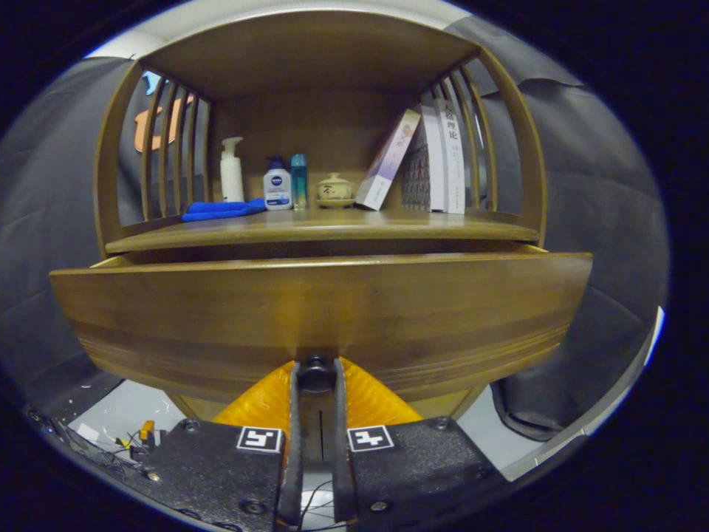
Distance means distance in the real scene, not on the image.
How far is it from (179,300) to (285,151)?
19.08 inches

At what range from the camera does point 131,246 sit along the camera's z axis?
0.574 ft

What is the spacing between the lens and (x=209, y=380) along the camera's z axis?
0.140 metres

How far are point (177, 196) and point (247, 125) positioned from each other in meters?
0.268

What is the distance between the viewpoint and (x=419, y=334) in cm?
14.7

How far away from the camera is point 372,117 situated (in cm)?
46.2

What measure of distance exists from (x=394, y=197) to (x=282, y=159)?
0.282 meters

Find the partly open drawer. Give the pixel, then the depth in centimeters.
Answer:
[318,310], 13.1 centimeters

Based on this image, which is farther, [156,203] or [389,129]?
[389,129]

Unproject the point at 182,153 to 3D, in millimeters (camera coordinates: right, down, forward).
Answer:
(-317, -255, 313)

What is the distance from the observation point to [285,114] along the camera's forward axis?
0.431 m

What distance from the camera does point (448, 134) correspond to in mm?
340

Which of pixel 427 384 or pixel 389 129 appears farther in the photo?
pixel 389 129

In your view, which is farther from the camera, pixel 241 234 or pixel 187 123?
pixel 187 123

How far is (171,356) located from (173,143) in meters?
0.432

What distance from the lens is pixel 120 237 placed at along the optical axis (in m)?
0.187

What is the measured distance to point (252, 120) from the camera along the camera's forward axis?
0.422 metres

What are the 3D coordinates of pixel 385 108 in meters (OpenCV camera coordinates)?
(0.097, -0.439, 0.455)
